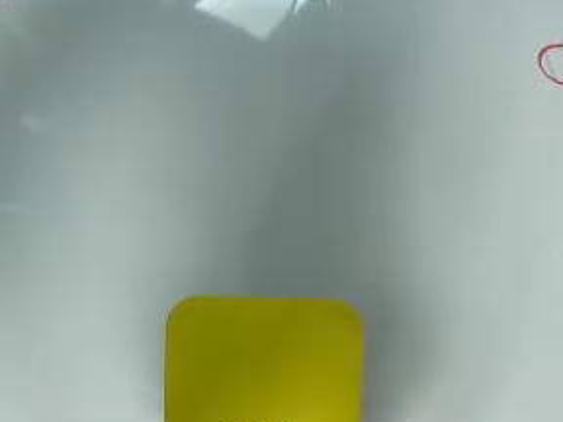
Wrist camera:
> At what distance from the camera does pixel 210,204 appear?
15.8 centimetres.
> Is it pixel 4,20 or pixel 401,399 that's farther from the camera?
Pixel 4,20.
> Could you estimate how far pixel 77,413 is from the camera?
13.4 centimetres.
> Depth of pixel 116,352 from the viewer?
14.1 centimetres.
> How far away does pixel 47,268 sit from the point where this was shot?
15.0 centimetres.
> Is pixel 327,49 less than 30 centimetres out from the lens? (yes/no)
Yes.
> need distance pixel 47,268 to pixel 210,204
7.3 centimetres.
